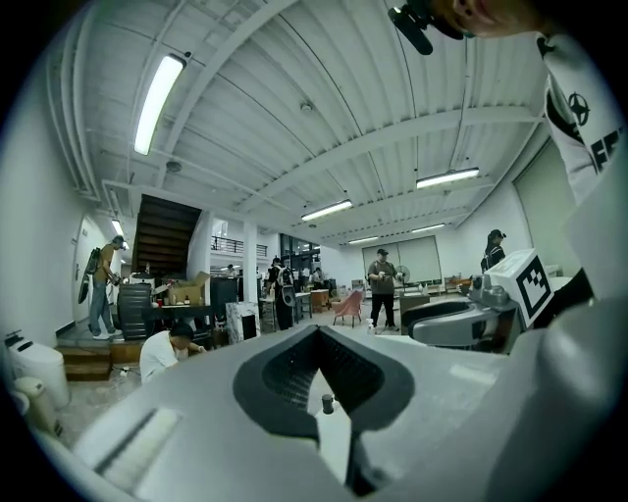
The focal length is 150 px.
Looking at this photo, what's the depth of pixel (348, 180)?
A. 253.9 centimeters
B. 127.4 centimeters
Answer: A. 253.9 centimeters
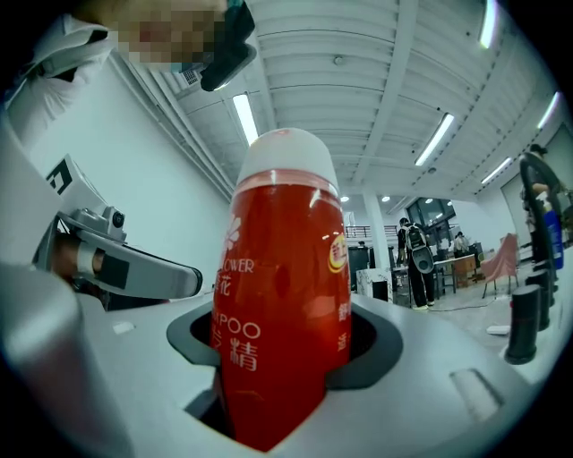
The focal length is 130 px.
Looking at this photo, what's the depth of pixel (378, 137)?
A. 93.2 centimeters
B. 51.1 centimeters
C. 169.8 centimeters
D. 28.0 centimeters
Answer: C. 169.8 centimeters
